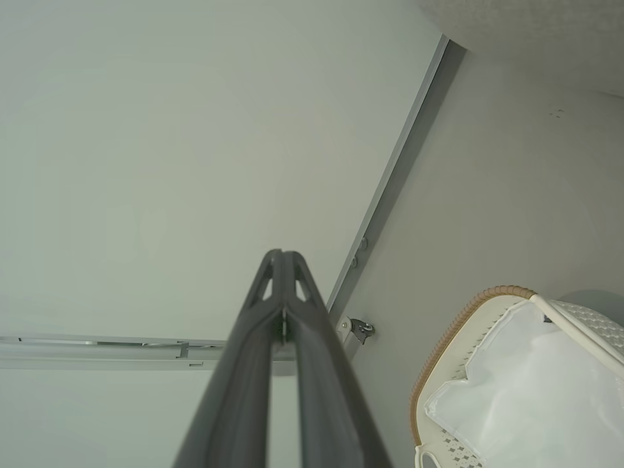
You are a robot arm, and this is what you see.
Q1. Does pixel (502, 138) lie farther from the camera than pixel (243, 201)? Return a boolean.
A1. false

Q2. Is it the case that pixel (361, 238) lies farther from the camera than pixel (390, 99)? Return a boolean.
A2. true

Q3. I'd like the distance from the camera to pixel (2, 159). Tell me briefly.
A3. Somewhere near 0.533 m.

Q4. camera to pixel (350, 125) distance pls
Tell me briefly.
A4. It's roughly 0.687 m from the lens.

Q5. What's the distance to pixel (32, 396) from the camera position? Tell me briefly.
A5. About 0.613 m.

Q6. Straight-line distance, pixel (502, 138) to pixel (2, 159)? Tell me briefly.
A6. About 0.931 m, straight-line.

